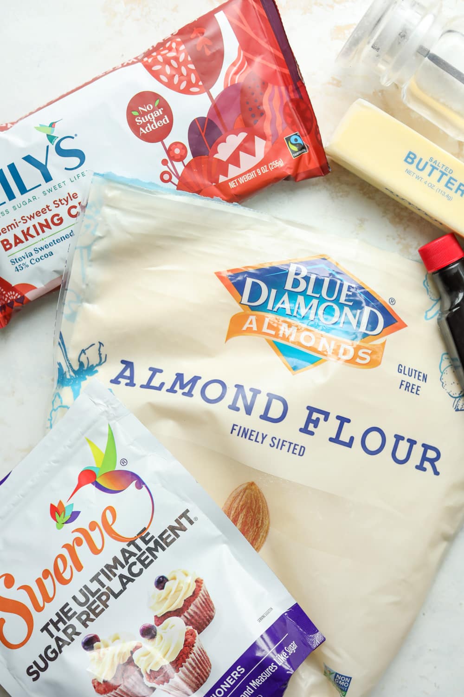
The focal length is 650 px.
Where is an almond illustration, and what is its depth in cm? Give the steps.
Pixel: (249, 513)
Endpoints: (240, 485), (260, 549)
Apparent size = √((260 − 240)² + (549 − 485)²) = 67 px
Real size ≈ 3.7 cm
Distance from the camera = focal length × real size / apparent size = 650 × 3.7 / 67 = 35.9 cm
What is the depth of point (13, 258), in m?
0.397
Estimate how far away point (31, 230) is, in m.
0.395
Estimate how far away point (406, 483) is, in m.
0.366
